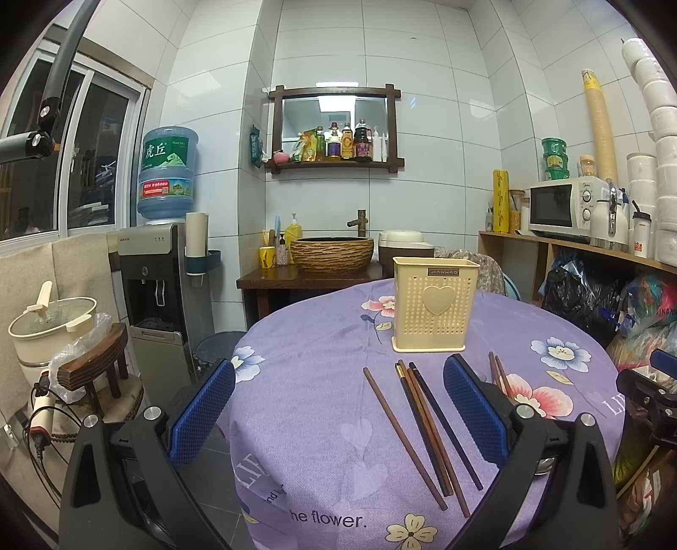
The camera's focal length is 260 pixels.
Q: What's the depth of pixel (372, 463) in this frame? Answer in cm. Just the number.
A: 20.4
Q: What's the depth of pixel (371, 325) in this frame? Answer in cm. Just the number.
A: 53.8
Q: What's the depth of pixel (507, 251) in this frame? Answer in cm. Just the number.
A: 137.1
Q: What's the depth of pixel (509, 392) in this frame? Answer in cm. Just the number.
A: 28.0
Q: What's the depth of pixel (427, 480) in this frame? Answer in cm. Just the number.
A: 17.6
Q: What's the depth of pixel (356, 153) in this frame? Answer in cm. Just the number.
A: 123.7
